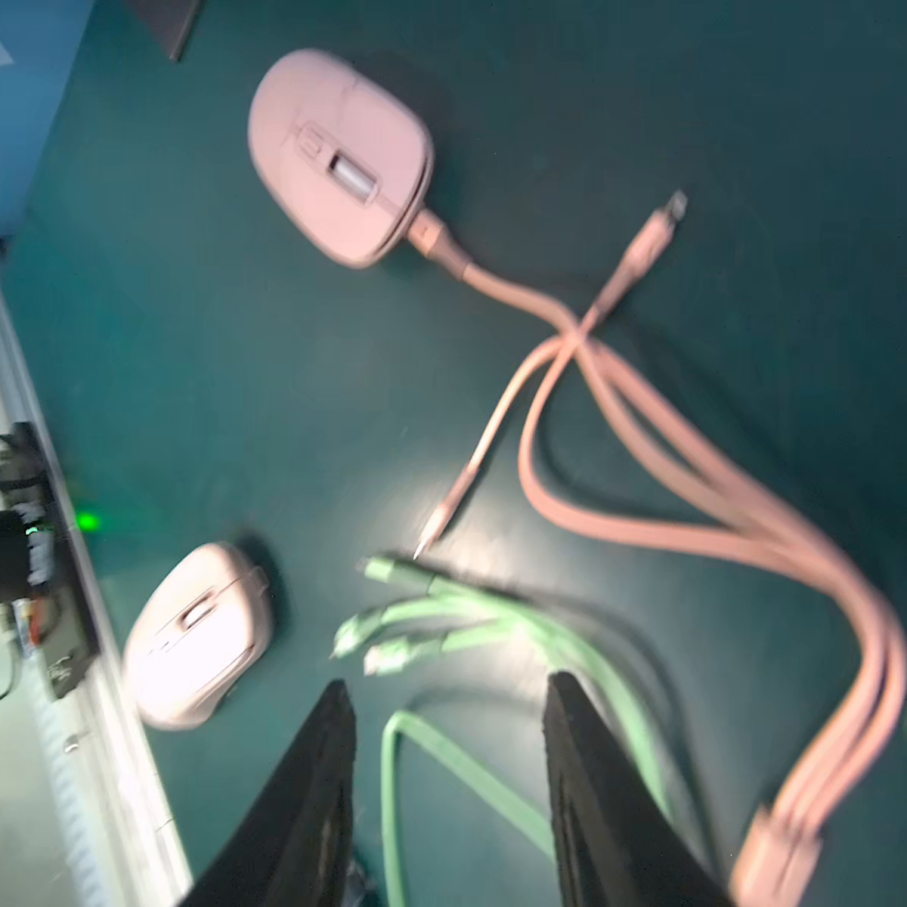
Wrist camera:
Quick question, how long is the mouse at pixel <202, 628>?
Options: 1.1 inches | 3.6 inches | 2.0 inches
3.6 inches
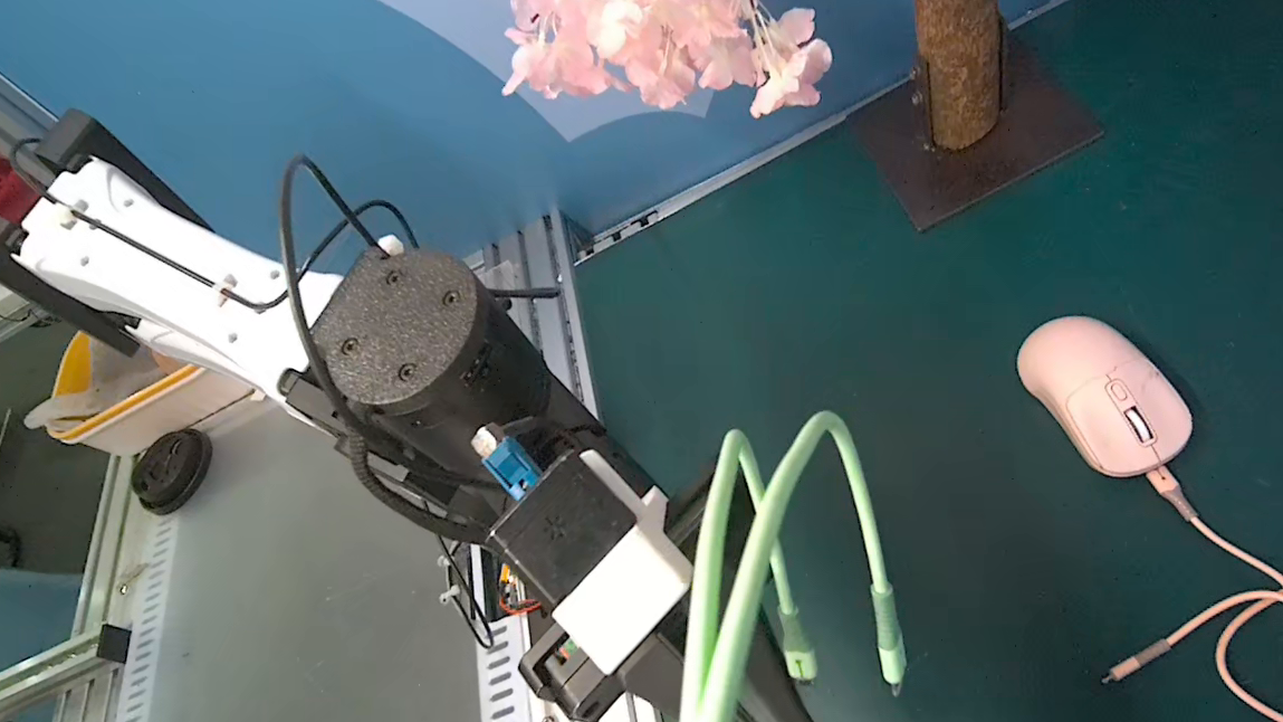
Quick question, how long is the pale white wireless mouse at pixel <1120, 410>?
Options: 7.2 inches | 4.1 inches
4.1 inches
